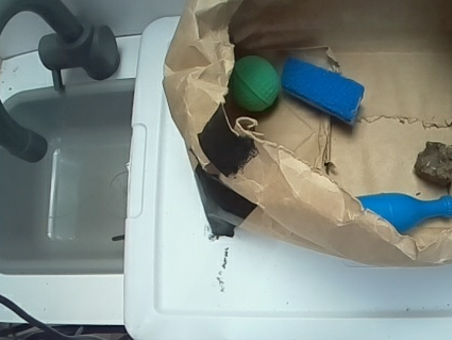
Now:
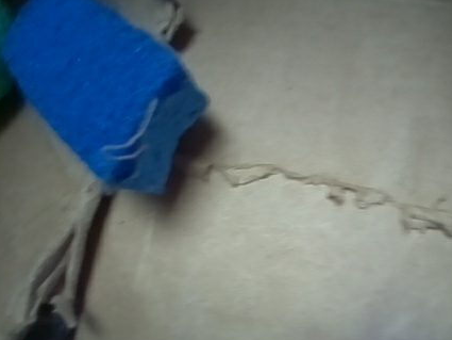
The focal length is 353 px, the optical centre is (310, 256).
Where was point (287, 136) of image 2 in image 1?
[382, 105]
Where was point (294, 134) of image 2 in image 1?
[384, 104]
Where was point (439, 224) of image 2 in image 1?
[434, 124]
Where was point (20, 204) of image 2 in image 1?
[292, 139]
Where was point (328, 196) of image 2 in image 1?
[399, 121]
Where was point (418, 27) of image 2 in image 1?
[416, 63]
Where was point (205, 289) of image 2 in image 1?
[368, 154]
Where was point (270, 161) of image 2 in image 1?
[379, 113]
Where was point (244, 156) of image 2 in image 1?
[370, 113]
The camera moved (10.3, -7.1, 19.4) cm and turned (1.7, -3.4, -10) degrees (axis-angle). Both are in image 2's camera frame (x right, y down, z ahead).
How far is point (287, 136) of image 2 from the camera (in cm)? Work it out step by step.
Match in image 1: (382, 105)
Lens distortion: small
Corrected for the turn = (382, 105) rotated by (-1.7, 3.4, 10) degrees = (428, 131)
Parallax in x = 428 - 287 = 141 px
Pixels from centre = 428 - 310 = 118 px
Depth = (focal length * move right - pixels from centre * move ahead) / parallax = (353 * 10.3 - 118 * 19.4) / 141 = (3635.9 - 2289.2) / 141 = 1346.7 / 141 = 9.6 cm
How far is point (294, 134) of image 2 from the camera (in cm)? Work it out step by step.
Match in image 1: (384, 104)
Lens distortion: small
Corrected for the turn = (384, 104) rotated by (-1.7, 3.4, 10) degrees = (430, 131)
Parallax in x = 430 - 294 = 136 px
Pixels from centre = 430 - 310 = 120 px
Depth = (focal length * move right - pixels from centre * move ahead) / parallax = (353 * 10.3 - 120 * 19.4) / 136 = (3635.9 - 2328) / 136 = 1307.9 / 136 = 9.6 cm
